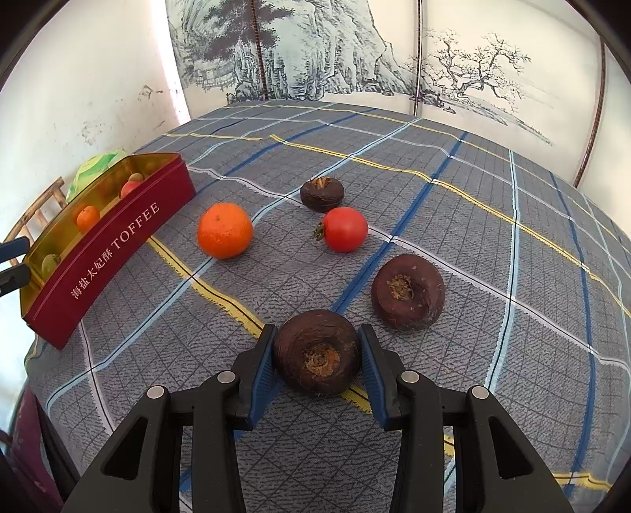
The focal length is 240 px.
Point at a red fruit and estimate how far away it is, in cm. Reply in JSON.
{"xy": [346, 229], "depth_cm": 15.2}
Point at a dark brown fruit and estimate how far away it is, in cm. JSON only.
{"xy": [318, 357], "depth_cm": 10.0}
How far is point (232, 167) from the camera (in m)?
0.27
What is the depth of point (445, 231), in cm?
17.8
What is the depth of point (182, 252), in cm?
17.9
